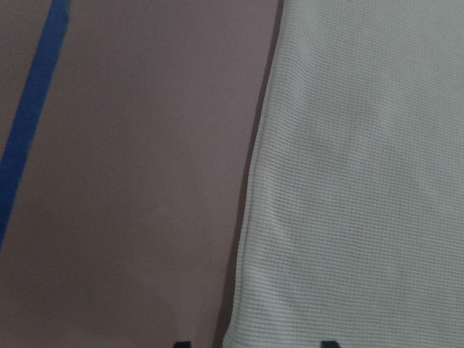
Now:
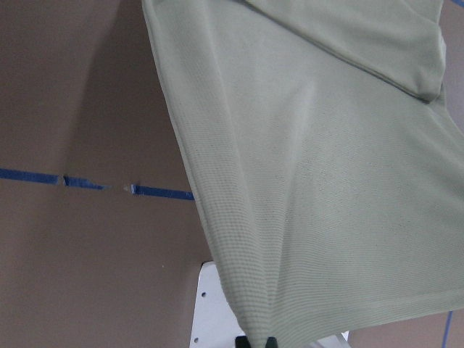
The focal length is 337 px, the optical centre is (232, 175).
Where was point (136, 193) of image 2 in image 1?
out of view
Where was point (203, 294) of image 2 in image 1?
out of view
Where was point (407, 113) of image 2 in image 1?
out of view
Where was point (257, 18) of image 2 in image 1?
out of view
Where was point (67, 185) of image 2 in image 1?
out of view
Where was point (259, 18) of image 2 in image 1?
out of view
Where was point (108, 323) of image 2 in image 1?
out of view
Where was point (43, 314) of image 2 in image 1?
out of view
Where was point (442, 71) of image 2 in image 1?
out of view
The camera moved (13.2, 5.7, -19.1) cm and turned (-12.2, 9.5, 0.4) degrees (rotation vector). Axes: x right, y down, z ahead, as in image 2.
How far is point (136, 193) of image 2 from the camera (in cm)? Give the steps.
Same point in image 1: out of view, so can't triangulate
Depth by eye ≈ 38.3 cm
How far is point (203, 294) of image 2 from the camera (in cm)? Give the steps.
Same point in image 1: out of view, so can't triangulate
Depth by eye ≈ 41.6 cm
